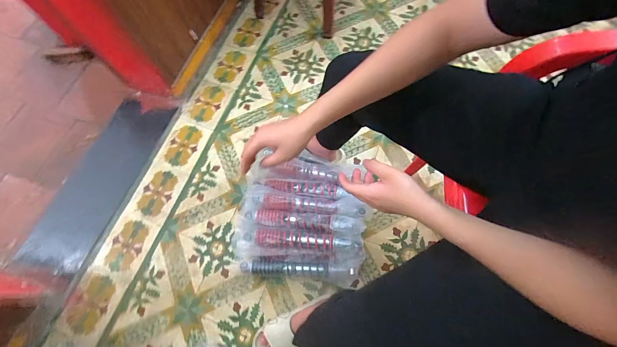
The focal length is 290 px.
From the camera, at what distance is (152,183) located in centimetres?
106.9

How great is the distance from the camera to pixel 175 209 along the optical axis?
1.035m

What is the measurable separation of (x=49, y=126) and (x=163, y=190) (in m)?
0.695

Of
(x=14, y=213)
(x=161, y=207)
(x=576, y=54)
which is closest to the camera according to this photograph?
(x=576, y=54)

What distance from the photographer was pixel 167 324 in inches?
35.53

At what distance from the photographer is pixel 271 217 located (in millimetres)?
920

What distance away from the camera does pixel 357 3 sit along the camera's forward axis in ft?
4.346

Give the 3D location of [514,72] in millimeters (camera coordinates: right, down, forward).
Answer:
(357, -176, 508)

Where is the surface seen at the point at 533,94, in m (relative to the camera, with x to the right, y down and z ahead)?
(0.393, -0.137, 0.510)

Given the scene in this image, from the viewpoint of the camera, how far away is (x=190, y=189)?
1.067 metres

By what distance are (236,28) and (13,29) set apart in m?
1.107

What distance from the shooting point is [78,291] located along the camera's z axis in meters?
0.959

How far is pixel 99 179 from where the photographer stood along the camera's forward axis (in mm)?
1101

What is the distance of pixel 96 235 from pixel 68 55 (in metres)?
0.957

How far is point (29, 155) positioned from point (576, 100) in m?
1.840

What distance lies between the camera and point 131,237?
100.4 cm

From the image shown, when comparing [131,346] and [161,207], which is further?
[161,207]

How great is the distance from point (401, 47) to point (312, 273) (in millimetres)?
696

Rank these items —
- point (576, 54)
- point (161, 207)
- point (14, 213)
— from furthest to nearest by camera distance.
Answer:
1. point (14, 213)
2. point (161, 207)
3. point (576, 54)

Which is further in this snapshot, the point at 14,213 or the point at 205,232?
the point at 14,213

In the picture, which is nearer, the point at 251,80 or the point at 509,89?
the point at 509,89

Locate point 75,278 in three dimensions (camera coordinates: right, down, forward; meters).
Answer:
(-0.751, 0.339, 0.942)

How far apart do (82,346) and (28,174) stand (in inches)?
33.40
